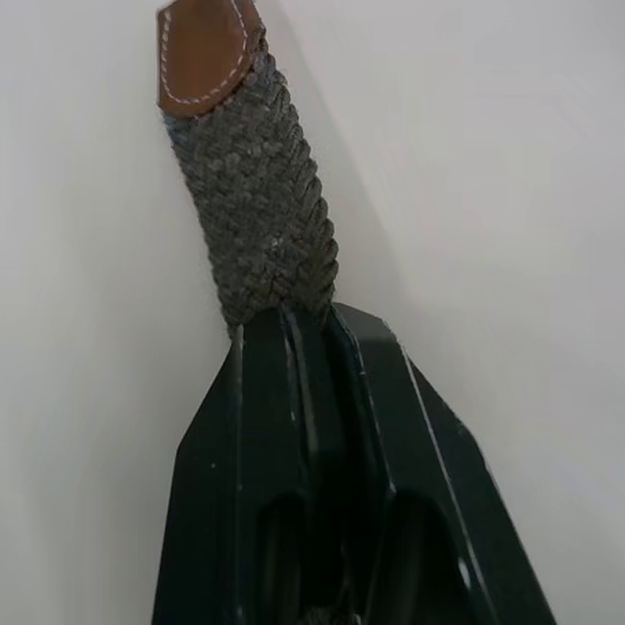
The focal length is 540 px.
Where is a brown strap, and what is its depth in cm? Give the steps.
Pixel: (211, 29)
Opposite edges: (159, 77), (256, 14)
Size in pixels = √((256 − 159)² + (77 − 14)²) = 116 px
True size ≈ 2.2 cm
Depth = focal length × true size / size in pixels = 540 × 2.2 / 116 = 10.2 cm
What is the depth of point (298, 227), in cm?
9.1
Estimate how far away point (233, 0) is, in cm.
10.1
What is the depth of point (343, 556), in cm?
6.8
